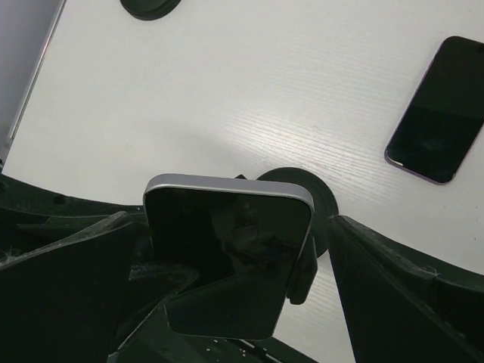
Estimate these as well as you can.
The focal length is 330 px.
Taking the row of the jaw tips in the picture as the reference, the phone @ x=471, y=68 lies above it.
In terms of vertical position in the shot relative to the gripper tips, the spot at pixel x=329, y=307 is further down.
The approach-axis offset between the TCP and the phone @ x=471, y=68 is 0.217m.
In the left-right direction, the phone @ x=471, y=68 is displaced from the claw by 0.241m to the right.
